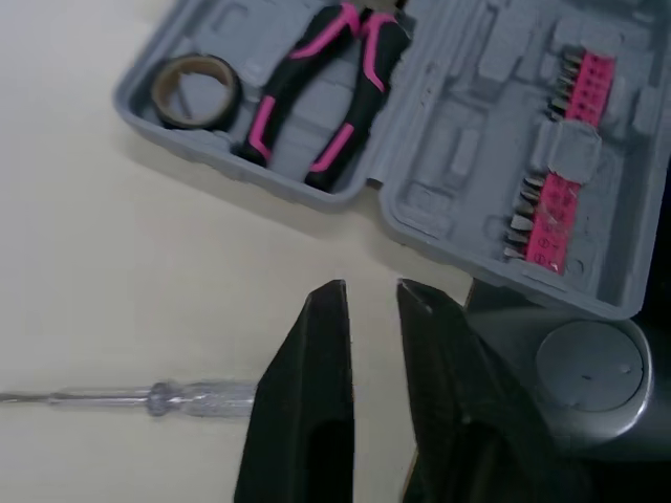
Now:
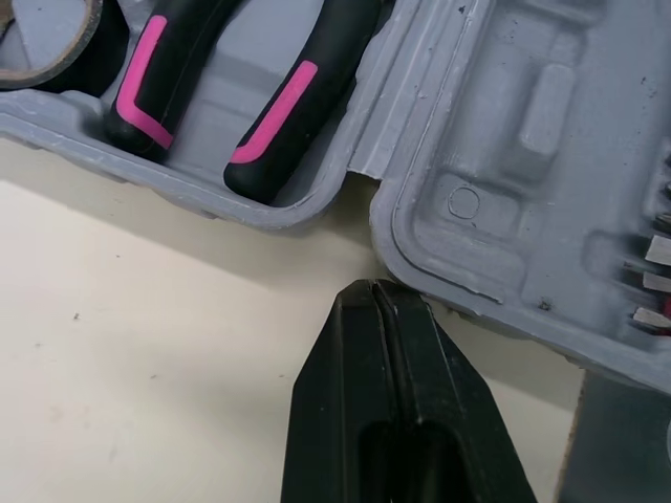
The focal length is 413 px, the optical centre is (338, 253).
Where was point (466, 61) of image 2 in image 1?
[424, 128]
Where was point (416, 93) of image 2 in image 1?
[400, 142]
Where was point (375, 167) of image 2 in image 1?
[381, 176]
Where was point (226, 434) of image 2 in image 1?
[297, 314]
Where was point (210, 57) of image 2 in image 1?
[288, 117]
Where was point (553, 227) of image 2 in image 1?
[467, 211]
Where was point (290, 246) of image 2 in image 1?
[332, 218]
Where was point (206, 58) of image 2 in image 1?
[287, 117]
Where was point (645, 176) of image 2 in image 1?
[513, 188]
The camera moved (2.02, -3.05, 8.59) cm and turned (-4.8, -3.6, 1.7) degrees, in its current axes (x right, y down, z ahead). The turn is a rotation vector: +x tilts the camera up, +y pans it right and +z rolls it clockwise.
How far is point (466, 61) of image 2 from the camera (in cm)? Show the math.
In image 1: (424, 128)
Lens distortion: small
Without the rotation = (424, 128) rotated by (4.8, 3.6, -1.7) degrees = (450, 84)
Shift in y = 84 - 61 = 23 px
Pixels from centre = 84 - 253 = -169 px
Depth = (focal length * move down - pixels from centre * move ahead) / shift = (413 * (-3.05) - (-169) * 8.59) / 23 = (-1259.65 - (-1451.71)) / 23 = 192.06 / 23 = 8.4 cm
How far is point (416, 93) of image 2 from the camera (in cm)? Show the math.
In image 1: (400, 142)
Lens distortion: small
Without the rotation = (400, 142) rotated by (4.8, 3.6, -1.7) degrees = (425, 100)
Shift in x = 425 - 416 = 9 px, too small to triangulate
Depth by eye: about 9.1 cm
